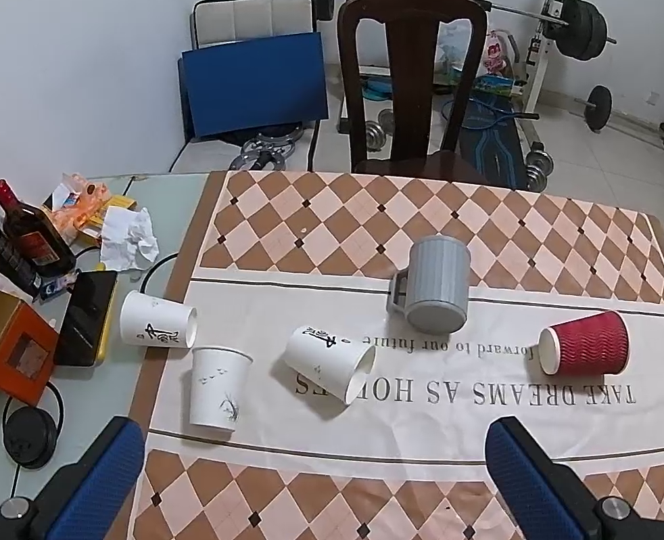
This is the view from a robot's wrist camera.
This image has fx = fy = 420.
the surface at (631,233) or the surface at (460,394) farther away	The surface at (631,233).
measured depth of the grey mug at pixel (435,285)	48cm.
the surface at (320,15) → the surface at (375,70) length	54cm.
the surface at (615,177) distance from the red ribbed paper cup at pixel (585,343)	200cm.
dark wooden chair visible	Yes.
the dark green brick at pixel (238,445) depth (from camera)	Not found.
